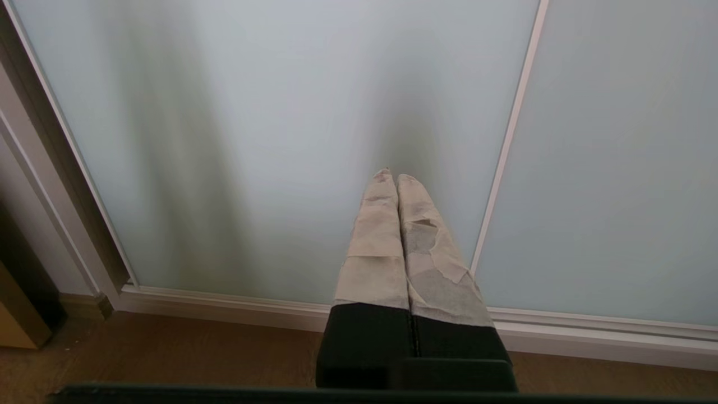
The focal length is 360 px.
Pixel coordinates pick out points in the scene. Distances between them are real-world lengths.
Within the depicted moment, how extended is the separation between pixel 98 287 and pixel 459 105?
3.282 feet

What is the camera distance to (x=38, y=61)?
24.15 inches

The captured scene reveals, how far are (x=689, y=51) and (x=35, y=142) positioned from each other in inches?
43.88

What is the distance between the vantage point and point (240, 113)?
24.84 inches

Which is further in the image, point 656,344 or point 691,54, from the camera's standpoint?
point 656,344

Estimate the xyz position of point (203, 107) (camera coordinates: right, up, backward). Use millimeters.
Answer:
(-277, 170, -631)

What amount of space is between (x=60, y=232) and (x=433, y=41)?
90.4cm

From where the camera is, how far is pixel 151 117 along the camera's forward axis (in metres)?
0.65

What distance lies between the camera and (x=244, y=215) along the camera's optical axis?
0.77 metres

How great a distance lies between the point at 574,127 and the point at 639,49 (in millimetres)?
131

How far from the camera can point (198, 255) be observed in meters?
0.86

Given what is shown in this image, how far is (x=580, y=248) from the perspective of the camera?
2.389 feet

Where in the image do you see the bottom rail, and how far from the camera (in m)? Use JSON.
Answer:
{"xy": [235, 305], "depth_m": 0.927}

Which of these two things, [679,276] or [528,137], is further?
[679,276]

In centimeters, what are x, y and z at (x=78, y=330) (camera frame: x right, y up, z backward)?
(-75.8, -33.5, -95.4)

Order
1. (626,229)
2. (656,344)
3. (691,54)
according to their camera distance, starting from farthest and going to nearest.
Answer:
(656,344)
(626,229)
(691,54)

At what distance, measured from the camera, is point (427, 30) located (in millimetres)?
525

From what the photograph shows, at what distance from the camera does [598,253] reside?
2.400 ft
